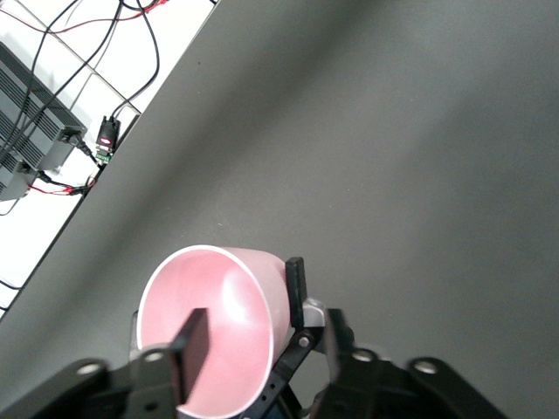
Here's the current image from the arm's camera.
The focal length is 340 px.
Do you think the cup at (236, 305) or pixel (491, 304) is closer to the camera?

the cup at (236, 305)

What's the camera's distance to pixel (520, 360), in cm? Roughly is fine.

57 cm

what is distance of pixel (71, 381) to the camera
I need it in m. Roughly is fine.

0.10 m

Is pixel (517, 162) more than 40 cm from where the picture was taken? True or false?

true

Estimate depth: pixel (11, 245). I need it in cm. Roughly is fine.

75 cm

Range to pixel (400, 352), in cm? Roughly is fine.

61 cm

